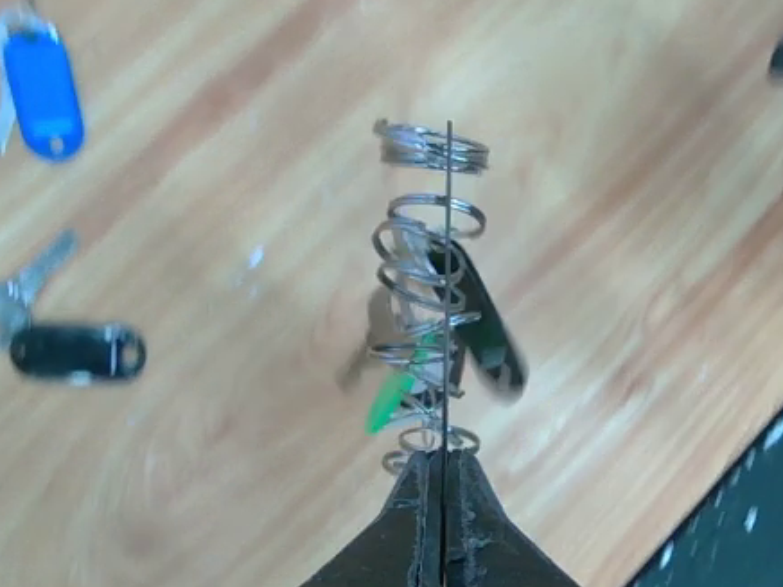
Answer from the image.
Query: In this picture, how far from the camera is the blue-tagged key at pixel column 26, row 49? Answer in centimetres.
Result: 28.9
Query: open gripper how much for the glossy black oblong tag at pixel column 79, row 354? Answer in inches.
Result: 0.9
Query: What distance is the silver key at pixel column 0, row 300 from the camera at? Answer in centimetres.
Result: 29.2
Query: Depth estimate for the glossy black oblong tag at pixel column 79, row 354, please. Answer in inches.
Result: 11.6
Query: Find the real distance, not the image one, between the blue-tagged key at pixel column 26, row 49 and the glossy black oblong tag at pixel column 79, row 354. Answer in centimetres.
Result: 11.7
